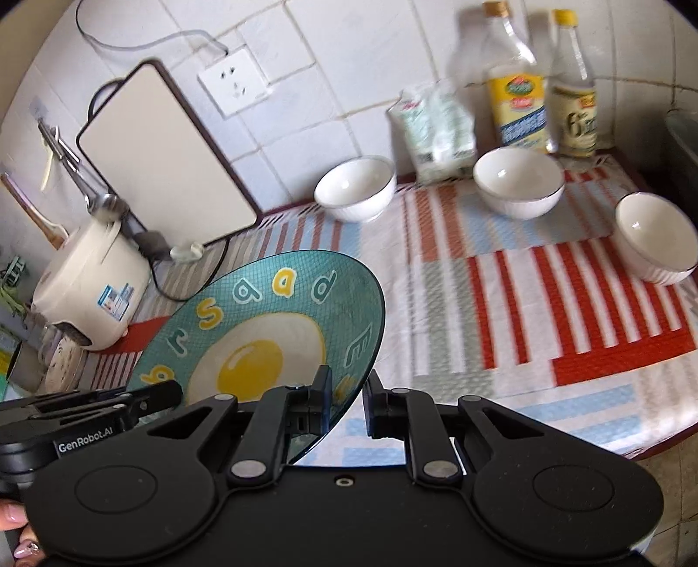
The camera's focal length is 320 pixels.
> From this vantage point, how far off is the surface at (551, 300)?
29.2 centimeters
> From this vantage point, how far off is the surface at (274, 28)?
30.9 centimeters
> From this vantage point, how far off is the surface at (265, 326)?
22.4 centimeters
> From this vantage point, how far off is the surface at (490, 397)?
26.9 centimeters
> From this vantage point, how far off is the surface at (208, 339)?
23.3 centimeters
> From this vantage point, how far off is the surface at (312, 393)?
10.6 centimeters
